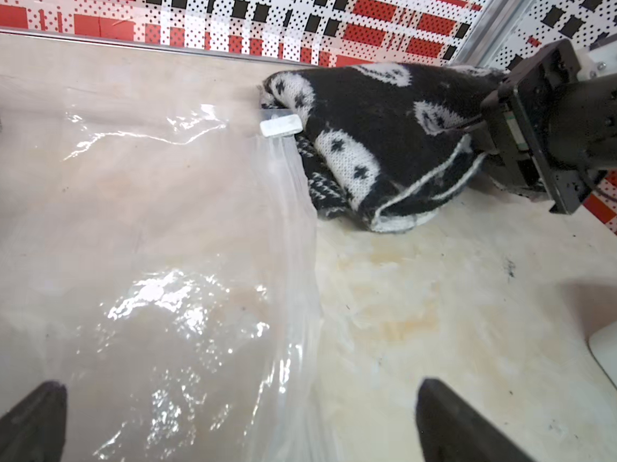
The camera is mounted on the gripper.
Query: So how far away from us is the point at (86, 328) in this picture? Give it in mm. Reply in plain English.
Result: From where the picture was taken, the point at (86, 328) is about 173 mm away.
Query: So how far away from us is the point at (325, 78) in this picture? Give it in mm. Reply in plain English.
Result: From where the picture was taken, the point at (325, 78) is about 324 mm away.
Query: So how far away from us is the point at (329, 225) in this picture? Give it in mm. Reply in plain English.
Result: From where the picture was taken, the point at (329, 225) is about 299 mm away.
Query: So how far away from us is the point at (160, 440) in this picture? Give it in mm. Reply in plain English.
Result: From where the picture was taken, the point at (160, 440) is about 162 mm away.
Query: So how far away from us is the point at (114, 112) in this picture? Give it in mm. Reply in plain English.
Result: From where the picture was taken, the point at (114, 112) is about 278 mm away.
